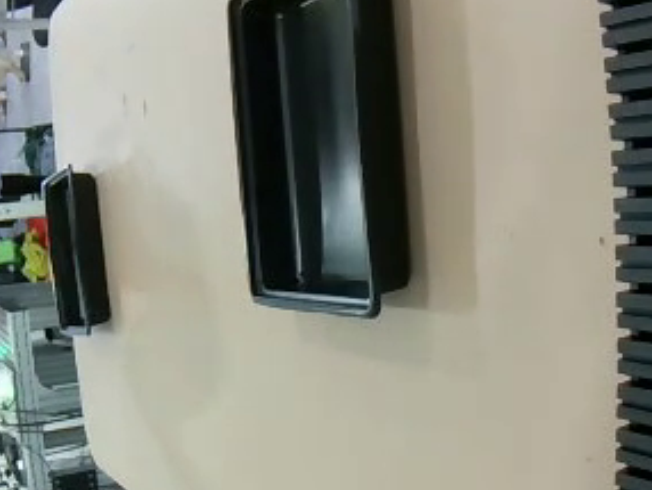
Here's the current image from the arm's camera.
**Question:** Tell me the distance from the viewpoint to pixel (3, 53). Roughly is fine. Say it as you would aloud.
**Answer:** Five hundred twenty centimetres.

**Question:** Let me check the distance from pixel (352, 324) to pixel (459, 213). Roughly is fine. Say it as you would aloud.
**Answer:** Twelve centimetres.

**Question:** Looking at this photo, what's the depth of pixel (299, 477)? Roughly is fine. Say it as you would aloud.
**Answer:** Fifty-three centimetres.

